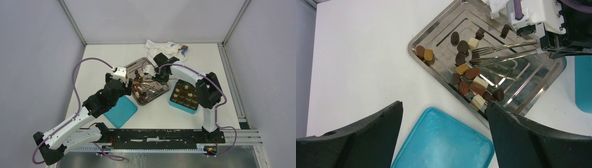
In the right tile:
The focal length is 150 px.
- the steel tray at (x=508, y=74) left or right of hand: Right.
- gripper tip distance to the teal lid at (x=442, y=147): 23.1 centimeters.
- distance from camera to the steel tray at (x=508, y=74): 37.4 centimeters.
